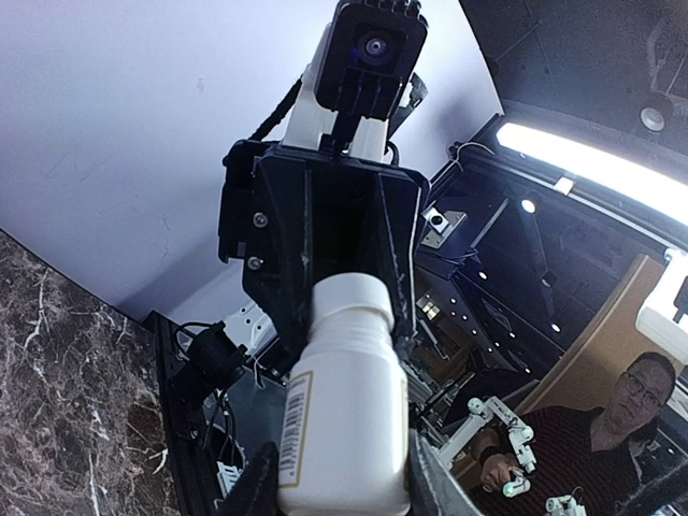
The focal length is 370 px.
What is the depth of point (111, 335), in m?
0.512
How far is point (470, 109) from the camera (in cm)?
79.7
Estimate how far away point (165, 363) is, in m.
0.577
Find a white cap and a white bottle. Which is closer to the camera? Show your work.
White cap: at (340, 292), depth: about 10.7 cm
White bottle: at (345, 432), depth: about 7.7 cm
Compare the depths: 7.7 < 10.7
Closer to the camera: white bottle
